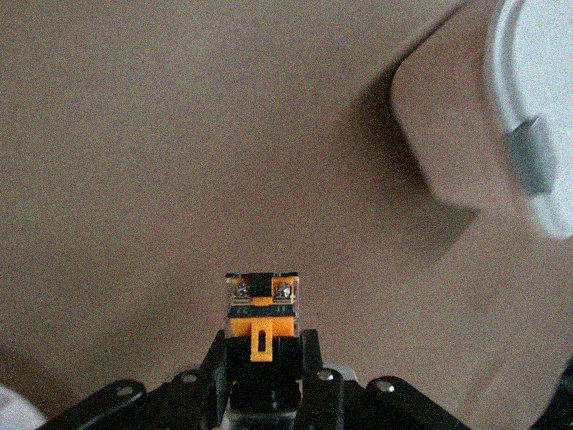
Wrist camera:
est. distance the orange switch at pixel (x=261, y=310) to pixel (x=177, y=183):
19.3 cm
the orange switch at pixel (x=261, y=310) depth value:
13.6 cm
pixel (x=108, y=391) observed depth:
10.9 cm
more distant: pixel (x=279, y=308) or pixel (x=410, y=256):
pixel (x=410, y=256)
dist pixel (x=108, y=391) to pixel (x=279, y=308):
6.3 cm
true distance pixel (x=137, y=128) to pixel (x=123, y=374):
20.7 cm
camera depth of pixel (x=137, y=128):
27.6 cm
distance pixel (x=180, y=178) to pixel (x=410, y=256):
30.6 cm
